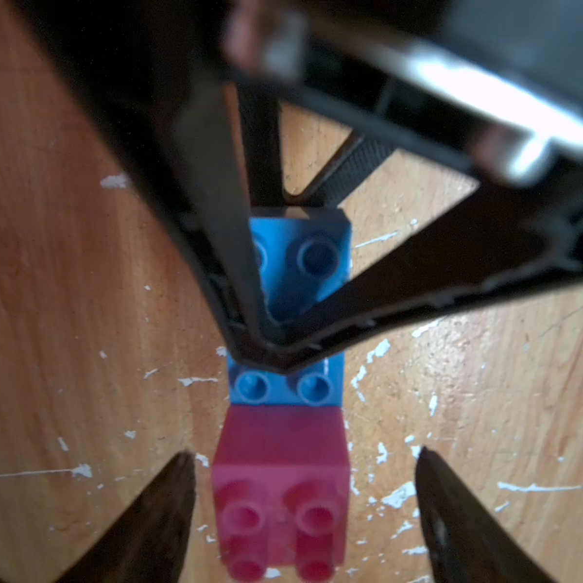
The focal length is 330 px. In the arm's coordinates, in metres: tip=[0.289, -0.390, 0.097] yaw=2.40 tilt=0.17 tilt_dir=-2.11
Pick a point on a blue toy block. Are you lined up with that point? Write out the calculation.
Blue toy block: at (286, 403)
Where the gripper would land: (301, 466)
Gap right in the picture ≈ -0.003 m
Gap up in the picture ≈ 0.023 m
Picture right, in the arm's axes = (cos(yaw), sin(yaw)) = (cos(2.40), sin(2.40)) = (-0.737, 0.675)
Picture up, in the arm's axes = (-sin(yaw), cos(yaw)) = (-0.675, -0.737)
Move = gap right × picture right + gap up × picture up = -0.003 × (-0.737, 0.675) + 0.023 × (-0.675, -0.737) = (-0.013, -0.019) m
Target = tip + move = (0.289, -0.390) + (-0.013, -0.019) = (0.276, -0.409) m
Distance to move = √((-0.013)² + (-0.019)²) = 0.023 m
Lined up (within 0.02 m)? 0.023 ≥ 0.02, so no
